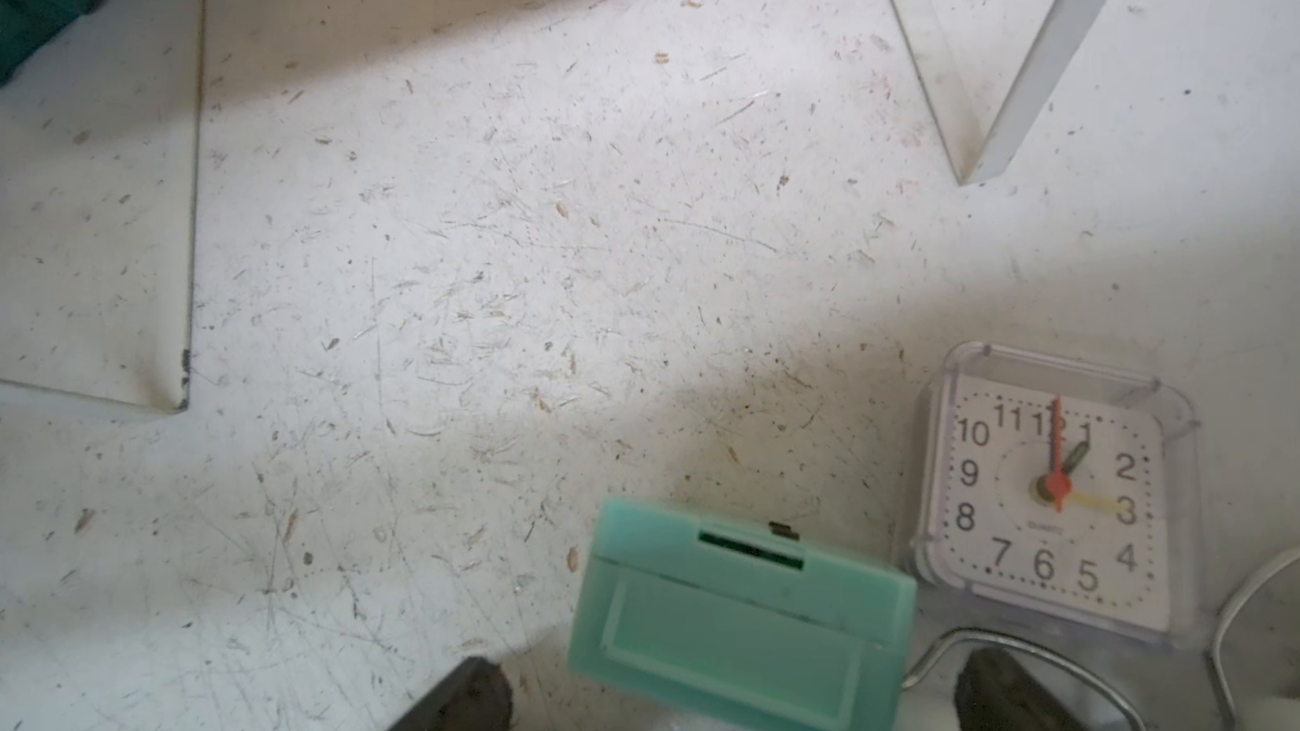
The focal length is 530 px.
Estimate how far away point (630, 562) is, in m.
0.10
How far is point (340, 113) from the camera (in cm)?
21.6
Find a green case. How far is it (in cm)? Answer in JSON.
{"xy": [755, 628], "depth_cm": 9.9}
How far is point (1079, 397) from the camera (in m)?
0.15
